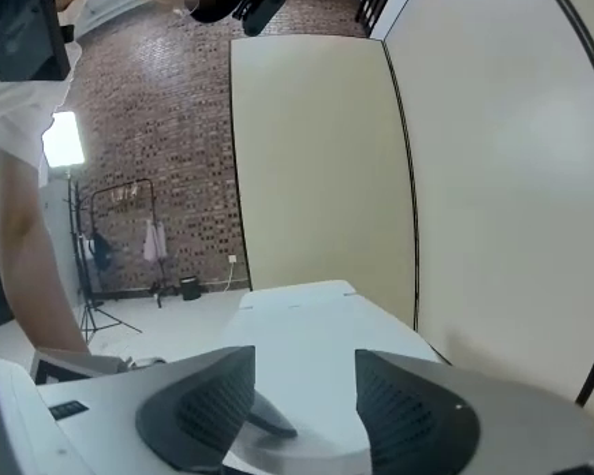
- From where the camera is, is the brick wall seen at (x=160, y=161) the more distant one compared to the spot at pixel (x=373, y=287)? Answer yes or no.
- yes
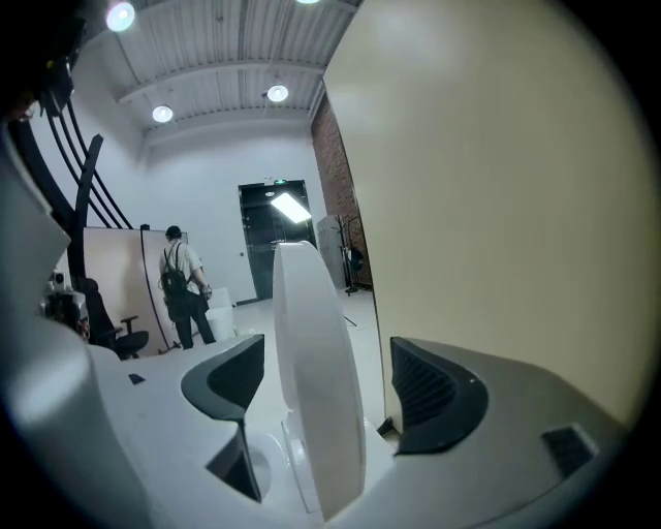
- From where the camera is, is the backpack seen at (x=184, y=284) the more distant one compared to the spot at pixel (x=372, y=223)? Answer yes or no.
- yes
